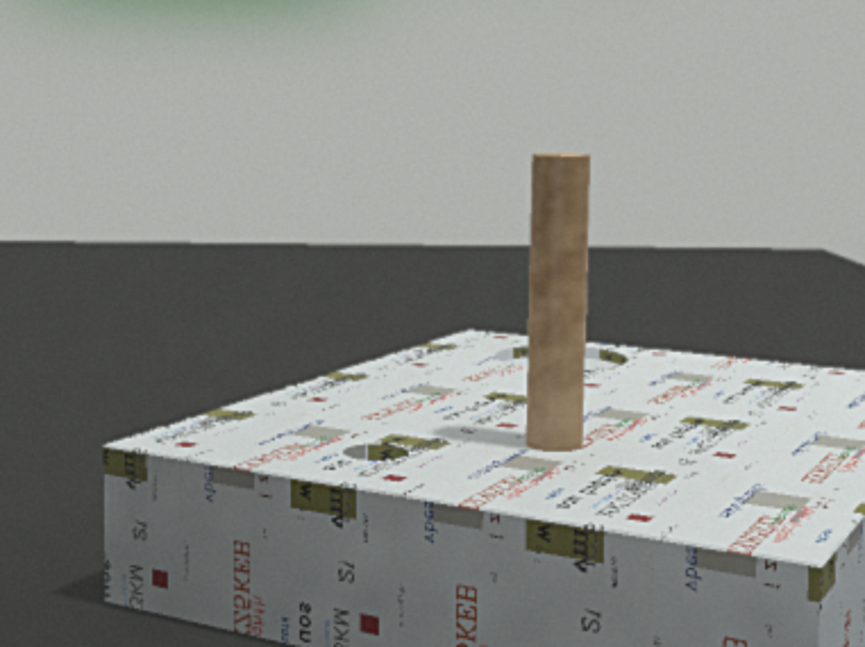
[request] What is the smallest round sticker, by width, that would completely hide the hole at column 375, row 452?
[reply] 1.5 centimetres
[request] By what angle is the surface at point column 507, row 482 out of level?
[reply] 0 degrees
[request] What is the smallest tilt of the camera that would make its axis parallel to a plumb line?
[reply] 80 degrees
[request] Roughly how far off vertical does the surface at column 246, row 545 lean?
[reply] 0 degrees
